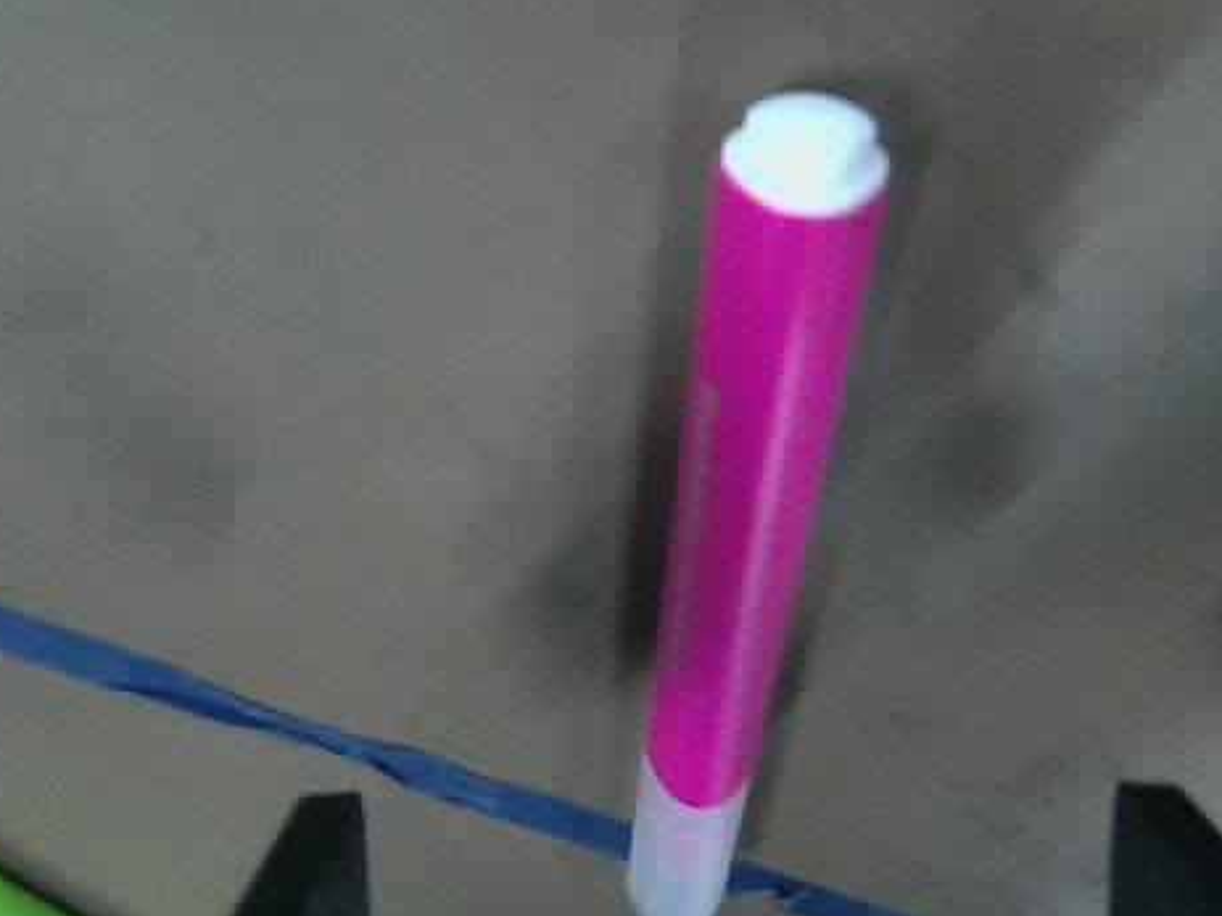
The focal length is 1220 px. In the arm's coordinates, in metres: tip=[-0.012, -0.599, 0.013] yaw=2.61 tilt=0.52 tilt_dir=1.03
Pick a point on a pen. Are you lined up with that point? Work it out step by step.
Pen: pixel (769, 537)
Where the gripper would land: (731, 793)
Error right in the picture ≈ 0.003 m
Error up in the picture ≈ 0.048 m
Picture right, in the arm's axes = (cos(yaw), sin(yaw)) = (cos(2.61), sin(2.61)) = (-0.862, 0.507)
Picture up, in the arm's axes = (-sin(yaw), cos(yaw)) = (-0.507, -0.862)
Move = error right · picture right + error up · picture up = 0.003 · (-0.862, 0.507) + 0.048 · (-0.507, -0.862) = (-0.027, -0.040) m
Target = tip + move = (-0.012, -0.599) + (-0.027, -0.040) = (-0.039, -0.639) m
Distance to move = √((-0.027)² + (-0.040)²) = 0.048 m
Lined up (within 0.02 m)? 0.048 ≥ 0.02, so no
